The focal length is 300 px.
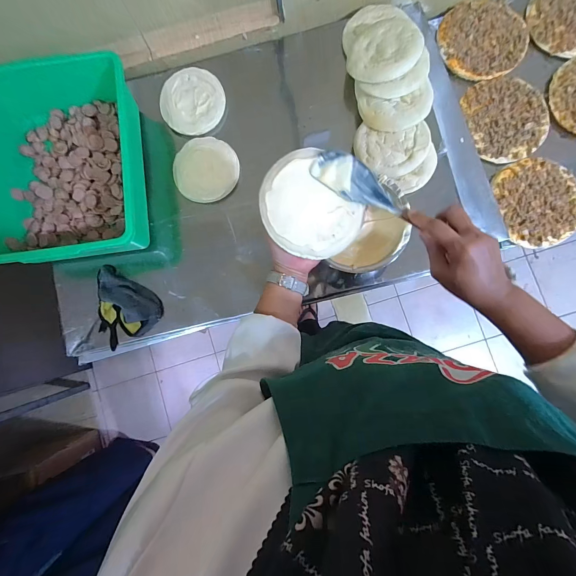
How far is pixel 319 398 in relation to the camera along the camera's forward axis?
0.237 meters

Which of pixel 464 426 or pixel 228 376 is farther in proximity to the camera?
pixel 228 376

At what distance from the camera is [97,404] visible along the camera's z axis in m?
1.481

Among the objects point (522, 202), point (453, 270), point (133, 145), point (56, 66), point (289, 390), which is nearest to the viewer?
point (289, 390)

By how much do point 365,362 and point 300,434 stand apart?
10.3cm

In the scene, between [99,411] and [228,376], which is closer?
[228,376]

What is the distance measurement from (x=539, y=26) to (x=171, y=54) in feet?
2.926

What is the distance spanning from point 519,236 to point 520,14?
22.63 inches

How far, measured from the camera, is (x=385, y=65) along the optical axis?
1.929ft

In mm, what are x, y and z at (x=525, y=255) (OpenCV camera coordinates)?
(1125, -153, 1397)

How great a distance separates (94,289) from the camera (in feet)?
2.147

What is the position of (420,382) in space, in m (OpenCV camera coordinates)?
(0.105, 0.075, 0.235)

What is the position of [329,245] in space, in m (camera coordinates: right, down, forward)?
(0.060, -0.061, 0.425)

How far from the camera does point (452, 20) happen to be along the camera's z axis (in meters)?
0.727

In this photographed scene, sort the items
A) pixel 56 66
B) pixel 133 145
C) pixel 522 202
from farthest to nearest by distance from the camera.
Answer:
pixel 56 66, pixel 522 202, pixel 133 145

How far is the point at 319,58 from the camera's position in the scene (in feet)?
2.313

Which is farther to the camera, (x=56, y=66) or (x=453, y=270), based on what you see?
(x=56, y=66)

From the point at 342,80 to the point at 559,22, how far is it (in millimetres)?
544

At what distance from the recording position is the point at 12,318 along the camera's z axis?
1263 millimetres

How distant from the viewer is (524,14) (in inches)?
29.02

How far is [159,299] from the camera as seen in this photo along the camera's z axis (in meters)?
0.645

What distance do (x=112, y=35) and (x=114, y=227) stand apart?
426 millimetres

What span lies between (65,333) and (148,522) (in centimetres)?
63.8
